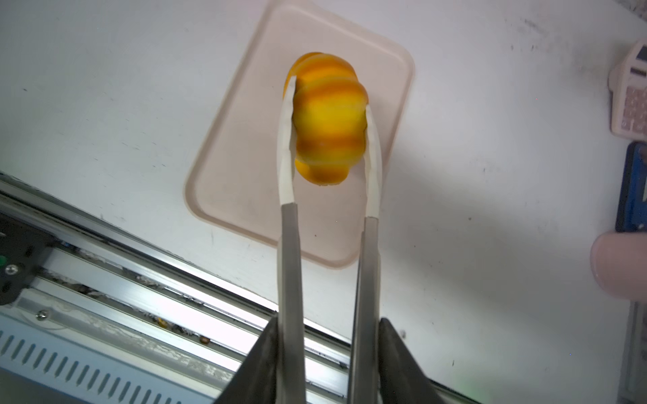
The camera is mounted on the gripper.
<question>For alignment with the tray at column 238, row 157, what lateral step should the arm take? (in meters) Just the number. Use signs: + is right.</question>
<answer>-0.110</answer>
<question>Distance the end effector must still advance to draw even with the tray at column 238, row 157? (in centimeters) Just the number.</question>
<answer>21.2</answer>
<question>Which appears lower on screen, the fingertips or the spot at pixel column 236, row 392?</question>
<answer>the spot at pixel column 236, row 392</answer>
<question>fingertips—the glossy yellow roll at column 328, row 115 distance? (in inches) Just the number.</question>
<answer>4.1</answer>
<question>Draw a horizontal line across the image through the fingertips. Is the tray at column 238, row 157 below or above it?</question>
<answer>above</answer>
